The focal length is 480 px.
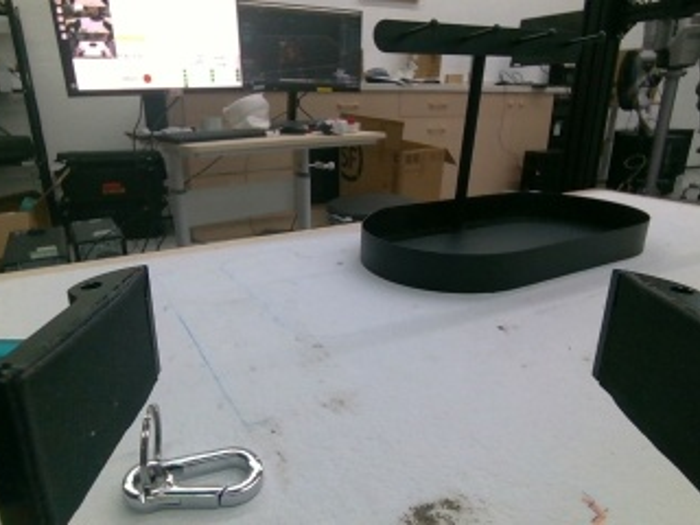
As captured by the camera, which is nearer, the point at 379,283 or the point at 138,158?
the point at 379,283

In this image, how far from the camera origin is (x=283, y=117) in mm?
2384

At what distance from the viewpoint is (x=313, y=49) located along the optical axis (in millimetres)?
1924

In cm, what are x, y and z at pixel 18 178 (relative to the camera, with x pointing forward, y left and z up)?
(255.6, 185.7, 47.2)

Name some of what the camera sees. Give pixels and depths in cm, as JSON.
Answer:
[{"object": "clip", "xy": [193, 477], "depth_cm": 17.4}]

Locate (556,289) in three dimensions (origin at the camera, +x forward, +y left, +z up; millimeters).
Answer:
(355, -151, -20)

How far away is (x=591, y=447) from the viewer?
197 millimetres

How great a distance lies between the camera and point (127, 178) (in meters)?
2.40

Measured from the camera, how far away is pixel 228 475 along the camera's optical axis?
17.6cm

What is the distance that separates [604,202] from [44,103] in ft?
9.40

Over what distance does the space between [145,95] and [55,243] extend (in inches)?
22.43

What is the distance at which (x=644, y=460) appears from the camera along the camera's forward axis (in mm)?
191

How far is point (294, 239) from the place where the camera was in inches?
18.40

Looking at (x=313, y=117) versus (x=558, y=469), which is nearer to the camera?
(x=558, y=469)

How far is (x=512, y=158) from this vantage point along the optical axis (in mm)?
3279

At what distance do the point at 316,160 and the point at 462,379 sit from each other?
2.38m

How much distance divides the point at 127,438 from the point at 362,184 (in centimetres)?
235.9

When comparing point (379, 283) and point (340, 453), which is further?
point (379, 283)
